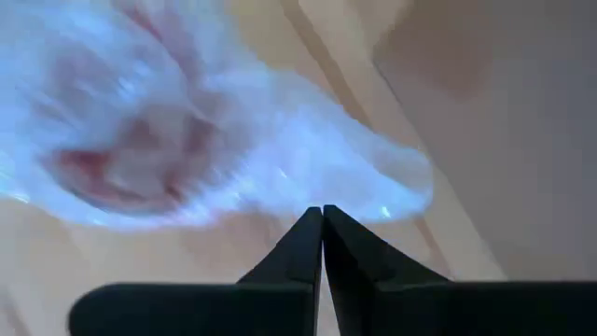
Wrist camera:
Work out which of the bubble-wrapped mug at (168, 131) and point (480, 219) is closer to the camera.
It looks like the bubble-wrapped mug at (168, 131) is nearer.
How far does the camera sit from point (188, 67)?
Looks like 0.228 m.
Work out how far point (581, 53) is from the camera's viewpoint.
I'd say 0.316 m.
